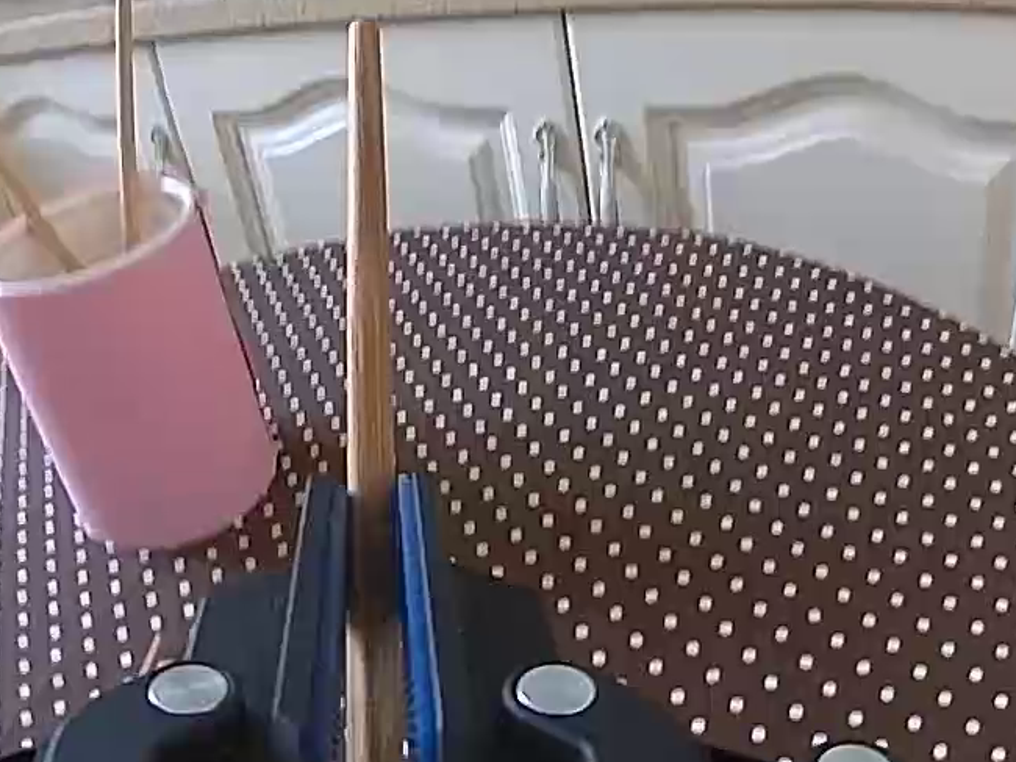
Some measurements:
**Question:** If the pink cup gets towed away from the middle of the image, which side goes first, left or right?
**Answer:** left

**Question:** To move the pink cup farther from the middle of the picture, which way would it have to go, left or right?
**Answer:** left

